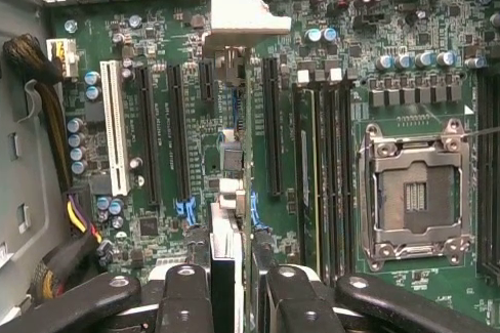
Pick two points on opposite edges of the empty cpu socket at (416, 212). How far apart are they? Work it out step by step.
Physical size ≈ 8.5 cm
Endpoints: (412, 136), (419, 258)
Apparent size = √((419 - 412)² + (258 - 136)²) = 122 px
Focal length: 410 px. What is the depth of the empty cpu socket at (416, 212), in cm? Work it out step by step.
Distance from the camera = focal length × physical size / apparent size = 410 × 8.5 / 122 = 28.6 cm
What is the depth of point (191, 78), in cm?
26.4
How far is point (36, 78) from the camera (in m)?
0.203
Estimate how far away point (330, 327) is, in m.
0.081
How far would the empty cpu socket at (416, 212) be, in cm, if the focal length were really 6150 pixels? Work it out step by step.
Distance from the camera = focal length × physical size / apparent size = 6150 × 8.5 / 122 = 428.5 cm
